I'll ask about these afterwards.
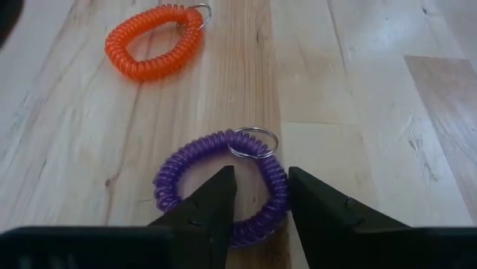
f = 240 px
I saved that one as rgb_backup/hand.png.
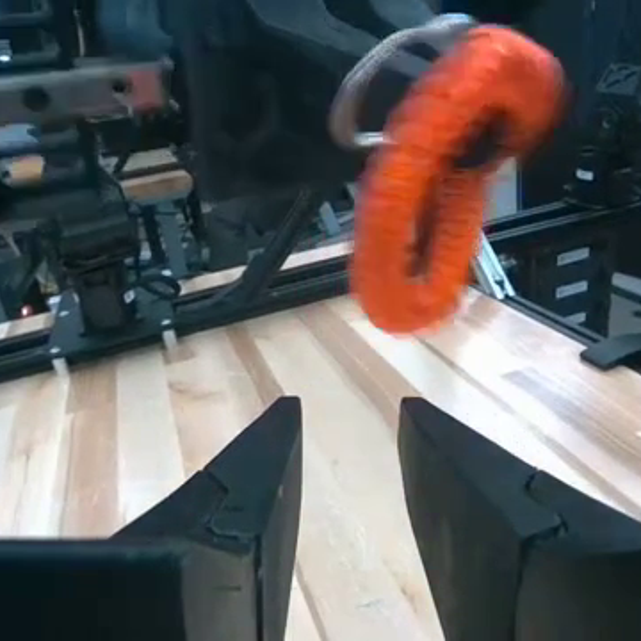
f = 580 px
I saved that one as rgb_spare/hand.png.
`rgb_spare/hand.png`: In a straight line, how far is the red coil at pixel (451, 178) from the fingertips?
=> Measured at the fingertips, my distance to the red coil at pixel (451, 178) is 0.049 metres.
